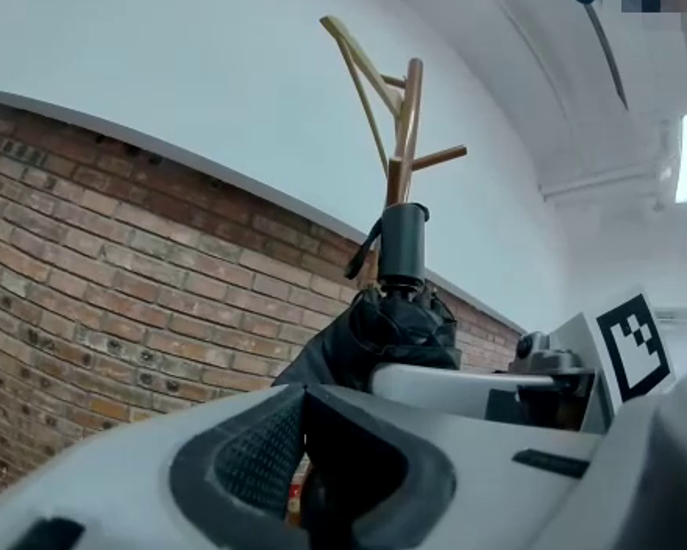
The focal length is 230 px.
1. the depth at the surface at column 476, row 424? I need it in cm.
About 7.3cm
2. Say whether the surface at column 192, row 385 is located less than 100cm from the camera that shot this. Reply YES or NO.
YES
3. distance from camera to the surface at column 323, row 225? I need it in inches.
About 27.9in
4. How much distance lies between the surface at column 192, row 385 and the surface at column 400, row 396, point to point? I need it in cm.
About 65.1cm
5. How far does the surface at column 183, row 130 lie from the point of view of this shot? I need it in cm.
About 41.2cm
